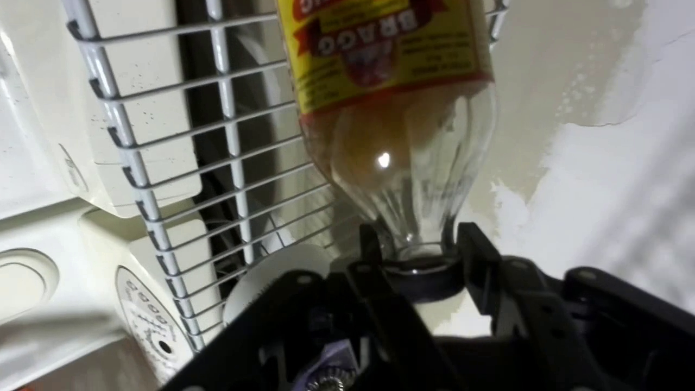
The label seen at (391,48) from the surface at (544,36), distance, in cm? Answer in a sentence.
A straight line from the label seen at (391,48) to the surface at (544,36) would be 26.5 cm long.
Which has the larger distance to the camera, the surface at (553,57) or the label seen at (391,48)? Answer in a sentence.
Of the surface at (553,57) and the label seen at (391,48), the one with the larger depth is the surface at (553,57).
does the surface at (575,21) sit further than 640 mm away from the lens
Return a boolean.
False
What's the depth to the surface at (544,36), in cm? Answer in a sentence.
Along the camera's viewing axis, the surface at (544,36) is 33.1 cm out.
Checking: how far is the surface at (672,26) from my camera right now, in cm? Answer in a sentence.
The surface at (672,26) appears at a camera distance of 26.4 cm.
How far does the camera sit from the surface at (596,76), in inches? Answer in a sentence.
The camera is separated from the surface at (596,76) by 12.3 in.
